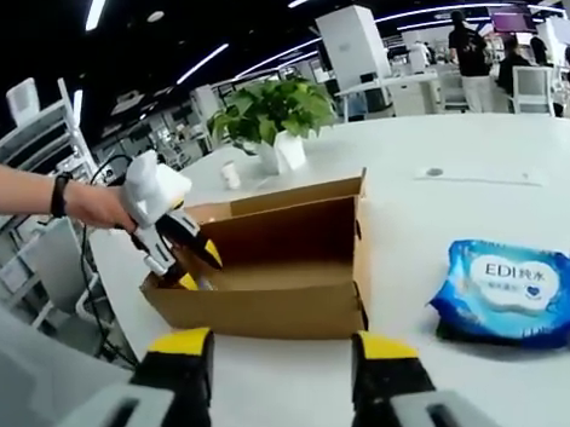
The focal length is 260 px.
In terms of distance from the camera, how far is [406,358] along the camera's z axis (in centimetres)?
6.7

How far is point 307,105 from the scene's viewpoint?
0.678 m

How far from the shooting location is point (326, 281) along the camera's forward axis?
328 mm

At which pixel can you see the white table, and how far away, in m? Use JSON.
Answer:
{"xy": [489, 182], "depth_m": 0.370}

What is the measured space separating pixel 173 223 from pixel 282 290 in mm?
198

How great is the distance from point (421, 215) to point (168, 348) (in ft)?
1.309

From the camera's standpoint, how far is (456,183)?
411 millimetres

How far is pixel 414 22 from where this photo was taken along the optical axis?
13.914 ft

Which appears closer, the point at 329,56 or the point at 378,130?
the point at 378,130

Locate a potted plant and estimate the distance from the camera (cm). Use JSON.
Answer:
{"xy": [271, 115], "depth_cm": 66.7}

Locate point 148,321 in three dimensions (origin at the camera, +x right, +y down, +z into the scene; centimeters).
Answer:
(-23.8, 18.8, 37.1)

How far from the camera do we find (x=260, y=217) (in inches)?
14.84

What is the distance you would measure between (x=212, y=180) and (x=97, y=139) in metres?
5.428

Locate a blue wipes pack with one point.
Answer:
[507,290]

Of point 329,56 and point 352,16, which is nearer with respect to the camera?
point 352,16

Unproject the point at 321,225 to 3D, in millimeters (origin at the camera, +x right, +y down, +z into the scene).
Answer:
(51, 17, 356)

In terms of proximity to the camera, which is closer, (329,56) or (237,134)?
(237,134)

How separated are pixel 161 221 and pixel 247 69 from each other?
5893 mm

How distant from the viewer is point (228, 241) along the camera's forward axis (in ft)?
1.369

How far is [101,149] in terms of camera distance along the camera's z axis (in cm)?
456.1
